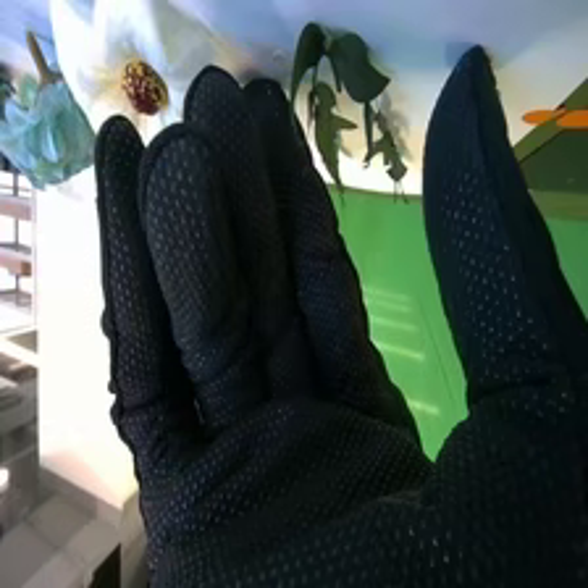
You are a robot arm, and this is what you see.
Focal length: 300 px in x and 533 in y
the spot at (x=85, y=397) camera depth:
2.65 m.
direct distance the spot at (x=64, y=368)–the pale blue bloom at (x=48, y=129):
3.28 m.
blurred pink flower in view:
No.
